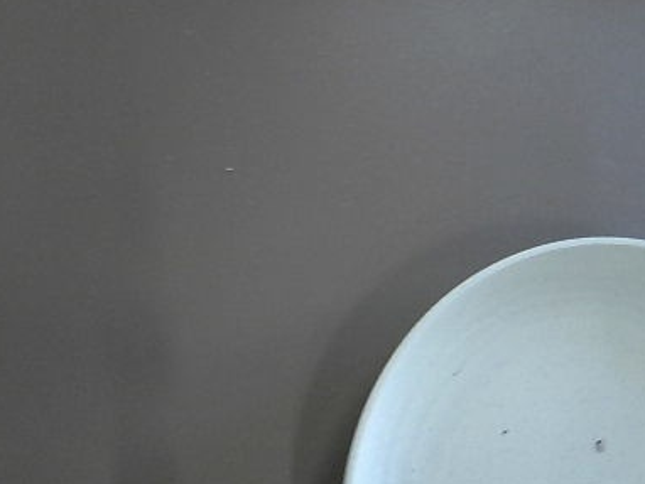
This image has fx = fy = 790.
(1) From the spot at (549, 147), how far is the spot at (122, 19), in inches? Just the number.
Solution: 7.3
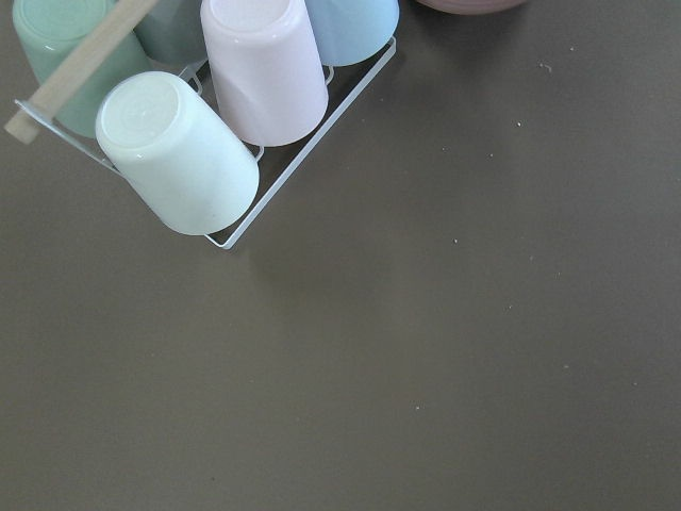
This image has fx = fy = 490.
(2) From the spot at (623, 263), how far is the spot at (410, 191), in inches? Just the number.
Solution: 6.9
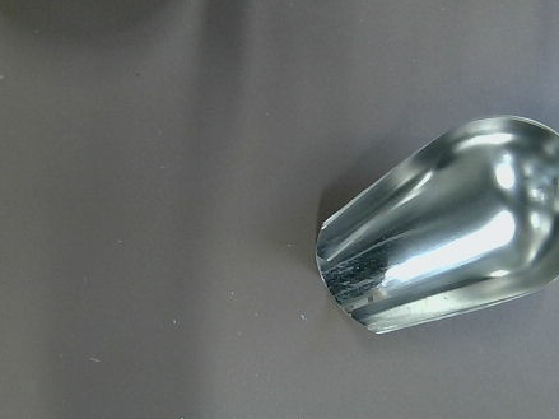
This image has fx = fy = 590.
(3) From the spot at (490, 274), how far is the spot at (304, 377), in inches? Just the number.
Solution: 4.8
